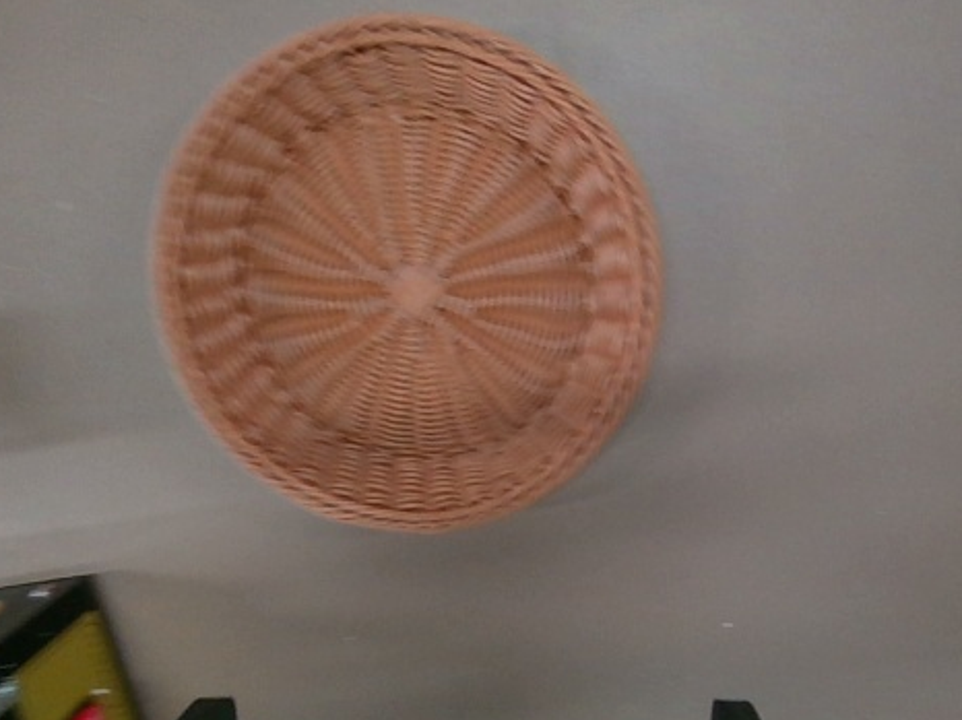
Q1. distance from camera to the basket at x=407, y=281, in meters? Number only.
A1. 0.502

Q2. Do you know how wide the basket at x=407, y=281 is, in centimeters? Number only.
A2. 28.9

